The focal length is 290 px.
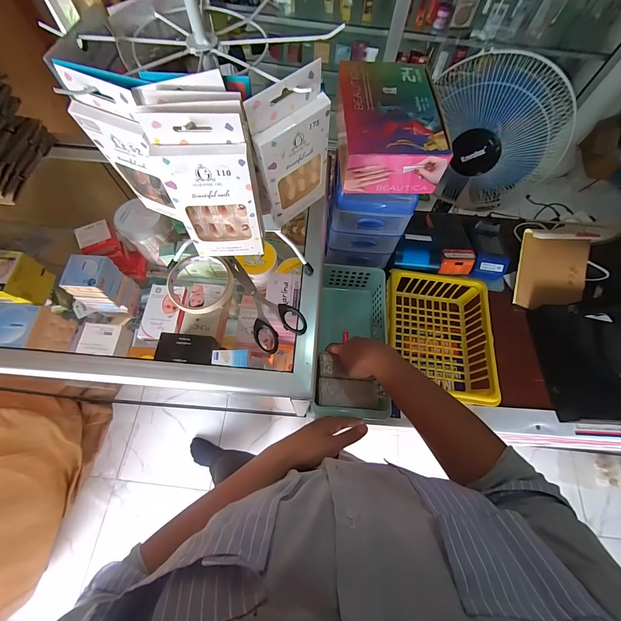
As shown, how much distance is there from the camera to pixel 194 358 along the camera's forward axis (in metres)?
0.489

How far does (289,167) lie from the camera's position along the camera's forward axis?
0.260m

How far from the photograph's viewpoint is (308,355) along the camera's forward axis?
0.372 meters

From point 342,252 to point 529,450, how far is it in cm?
130.3

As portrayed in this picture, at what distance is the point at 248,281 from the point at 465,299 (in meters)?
0.504

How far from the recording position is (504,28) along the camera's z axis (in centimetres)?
124.9

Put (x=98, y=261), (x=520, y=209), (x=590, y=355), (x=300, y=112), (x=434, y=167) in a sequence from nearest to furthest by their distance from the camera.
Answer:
(x=300, y=112) → (x=434, y=167) → (x=98, y=261) → (x=590, y=355) → (x=520, y=209)

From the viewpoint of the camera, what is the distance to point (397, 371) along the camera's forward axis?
1.358ft

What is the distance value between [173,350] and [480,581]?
465 millimetres

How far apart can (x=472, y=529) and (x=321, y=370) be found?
1.149 feet

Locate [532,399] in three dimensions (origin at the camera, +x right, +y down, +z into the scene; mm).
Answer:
(476, 192, 627)

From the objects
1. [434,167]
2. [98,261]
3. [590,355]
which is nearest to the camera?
[434,167]

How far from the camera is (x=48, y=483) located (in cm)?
107.8

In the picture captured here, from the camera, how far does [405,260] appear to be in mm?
623

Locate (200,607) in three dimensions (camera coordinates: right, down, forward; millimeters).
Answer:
(-64, 174, 171)

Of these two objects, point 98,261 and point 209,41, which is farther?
point 98,261

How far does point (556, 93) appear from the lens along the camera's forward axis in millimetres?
683

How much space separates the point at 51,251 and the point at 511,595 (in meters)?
0.920

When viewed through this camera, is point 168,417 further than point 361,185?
Yes

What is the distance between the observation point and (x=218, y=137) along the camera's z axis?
0.209 meters

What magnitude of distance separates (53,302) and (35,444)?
2.134 ft

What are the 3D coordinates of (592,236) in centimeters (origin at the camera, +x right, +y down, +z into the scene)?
(61.3, -16.1, 63.5)

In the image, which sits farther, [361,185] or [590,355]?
[590,355]
